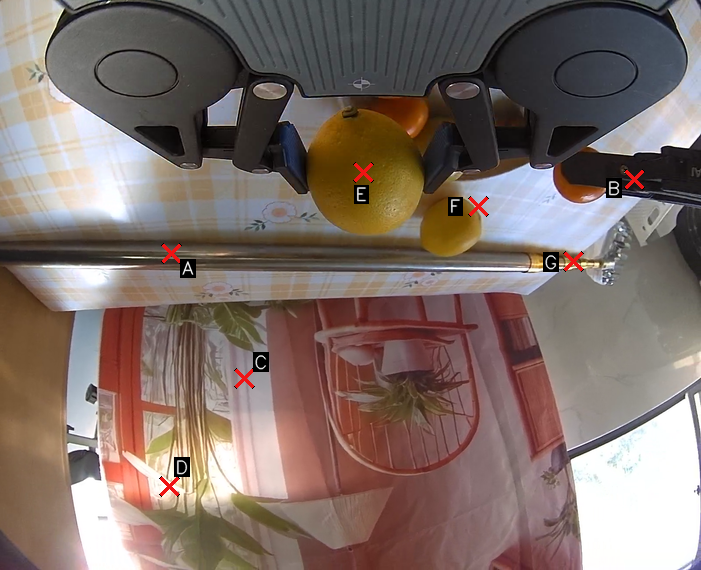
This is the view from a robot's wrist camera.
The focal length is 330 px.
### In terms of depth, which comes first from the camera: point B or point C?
Of point B and point C, nearest the camera position is point B.

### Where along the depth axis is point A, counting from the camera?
Point A sits 10.8 inches from the camera.

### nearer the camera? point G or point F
When point G and point F are compared by distance to the camera, the closer is point F.

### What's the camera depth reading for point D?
From the viewpoint of this photo, point D is 16.9 inches away.

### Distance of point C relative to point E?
The distance of point E from point C is about 24.6 inches.

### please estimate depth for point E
Point E is at a depth of 4.5 inches.

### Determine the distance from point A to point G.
The distance from point A to point G is 23.2 inches.

